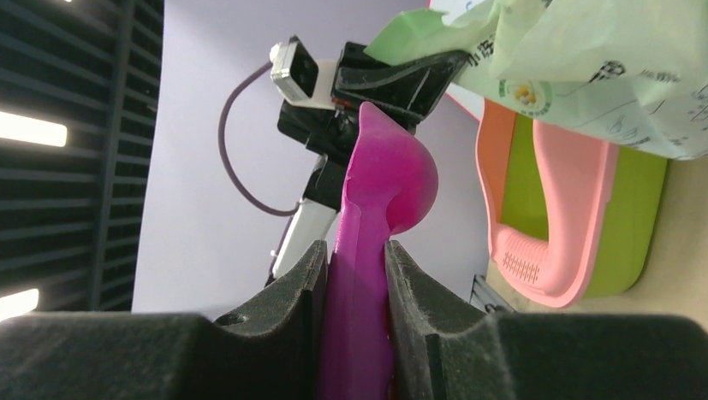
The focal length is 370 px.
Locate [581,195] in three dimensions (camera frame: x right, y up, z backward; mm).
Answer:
(235, 5, -378)

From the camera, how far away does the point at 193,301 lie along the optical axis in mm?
1023

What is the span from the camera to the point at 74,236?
2.278 metres

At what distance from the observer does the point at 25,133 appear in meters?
1.913

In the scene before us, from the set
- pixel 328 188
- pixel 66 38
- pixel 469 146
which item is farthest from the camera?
pixel 66 38

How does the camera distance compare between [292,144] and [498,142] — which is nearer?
[498,142]

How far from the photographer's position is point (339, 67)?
1.197 feet

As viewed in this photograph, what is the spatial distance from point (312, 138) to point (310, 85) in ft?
0.319

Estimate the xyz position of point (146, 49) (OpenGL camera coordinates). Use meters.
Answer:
(-1.468, 1.070, -2.659)

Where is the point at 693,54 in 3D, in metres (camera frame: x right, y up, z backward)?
(0.171, 0.073, -0.184)

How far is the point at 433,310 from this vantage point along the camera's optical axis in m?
0.077

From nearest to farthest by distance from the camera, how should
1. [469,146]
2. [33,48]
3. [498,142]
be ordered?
1. [498,142]
2. [469,146]
3. [33,48]

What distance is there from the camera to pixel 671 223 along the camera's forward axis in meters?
0.370

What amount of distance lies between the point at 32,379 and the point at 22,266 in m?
2.664

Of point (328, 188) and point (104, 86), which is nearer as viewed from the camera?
point (328, 188)

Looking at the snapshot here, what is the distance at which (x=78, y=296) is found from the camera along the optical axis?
2.367 m

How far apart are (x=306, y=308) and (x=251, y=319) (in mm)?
14

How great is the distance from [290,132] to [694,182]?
432 mm

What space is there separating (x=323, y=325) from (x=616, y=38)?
8.26 inches

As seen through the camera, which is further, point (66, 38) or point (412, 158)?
point (66, 38)

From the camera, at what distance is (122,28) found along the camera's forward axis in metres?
2.412

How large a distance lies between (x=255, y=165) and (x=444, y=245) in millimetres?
539

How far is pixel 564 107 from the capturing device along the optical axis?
0.295 m
